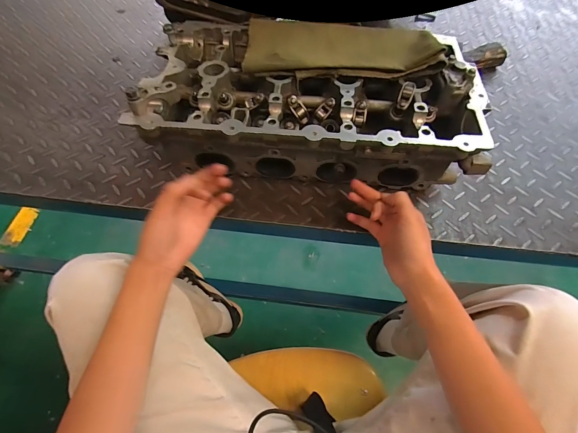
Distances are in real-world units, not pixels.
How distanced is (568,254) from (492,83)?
37.8 centimetres

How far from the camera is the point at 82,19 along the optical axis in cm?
70.3

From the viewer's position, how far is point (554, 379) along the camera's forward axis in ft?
1.121

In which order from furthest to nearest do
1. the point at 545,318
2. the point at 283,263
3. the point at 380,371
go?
the point at 283,263, the point at 380,371, the point at 545,318

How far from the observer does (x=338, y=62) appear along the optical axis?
416mm

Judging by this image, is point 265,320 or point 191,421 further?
point 265,320

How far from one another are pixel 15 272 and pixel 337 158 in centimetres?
126.7

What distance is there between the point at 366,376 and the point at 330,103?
491mm

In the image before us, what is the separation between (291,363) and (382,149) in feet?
1.424

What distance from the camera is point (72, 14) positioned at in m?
0.716

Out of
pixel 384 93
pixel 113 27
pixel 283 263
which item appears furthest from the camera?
pixel 283 263

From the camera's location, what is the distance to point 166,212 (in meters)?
0.345

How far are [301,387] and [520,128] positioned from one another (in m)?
0.623

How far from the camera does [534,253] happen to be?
443mm

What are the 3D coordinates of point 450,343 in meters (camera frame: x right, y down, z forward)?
(0.178, 0.140, 0.336)

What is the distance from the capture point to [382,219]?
0.427 m

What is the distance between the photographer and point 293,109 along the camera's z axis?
40.6 cm

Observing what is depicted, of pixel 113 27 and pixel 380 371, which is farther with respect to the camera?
pixel 380 371

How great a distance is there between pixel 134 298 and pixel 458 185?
0.497 metres

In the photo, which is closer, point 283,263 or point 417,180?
point 417,180

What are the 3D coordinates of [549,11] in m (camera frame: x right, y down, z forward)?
(0.652, -0.514, 0.763)

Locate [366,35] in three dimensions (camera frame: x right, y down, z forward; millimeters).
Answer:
(118, -276, 465)

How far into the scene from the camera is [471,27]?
723 millimetres
